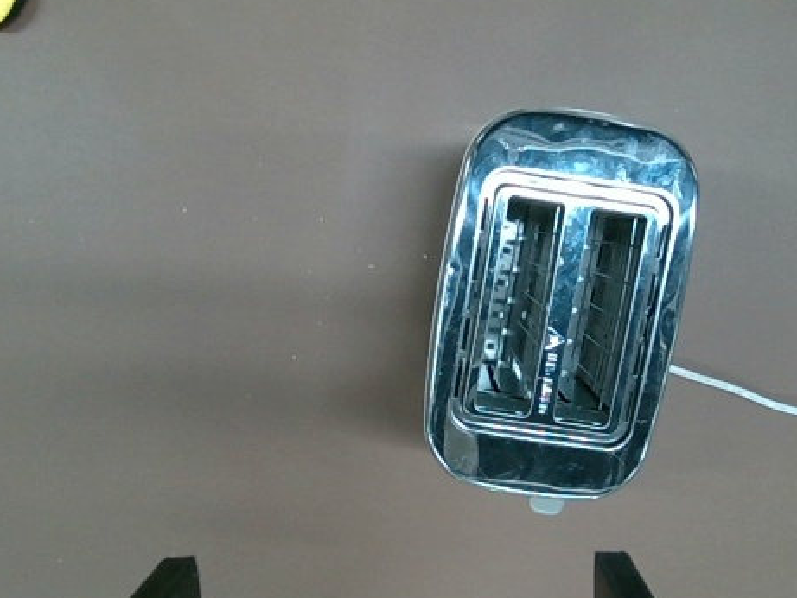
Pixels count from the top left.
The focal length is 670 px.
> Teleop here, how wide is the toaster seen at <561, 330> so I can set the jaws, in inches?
6.1 in
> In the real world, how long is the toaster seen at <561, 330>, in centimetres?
24.9 cm
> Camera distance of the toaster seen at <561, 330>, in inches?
16.8 in
